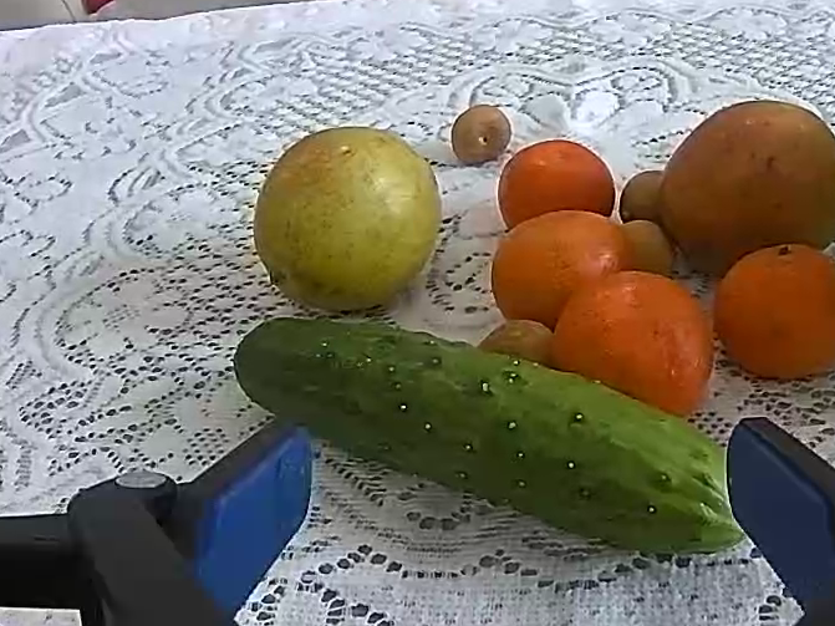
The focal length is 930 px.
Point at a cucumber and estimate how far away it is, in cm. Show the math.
Pixel: (544, 442)
Edges: (472, 493), (518, 361)
Apparent size = sqrt((518 - 472)^2 + (493 - 361)^2) = 140 px
Actual size ≈ 3.7 cm
Distance = focal length * actual size / apparent size = 930 * 3.7 / 140 = 24.6 cm
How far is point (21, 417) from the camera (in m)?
0.29
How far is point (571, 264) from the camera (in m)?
0.29
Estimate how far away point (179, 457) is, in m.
0.27
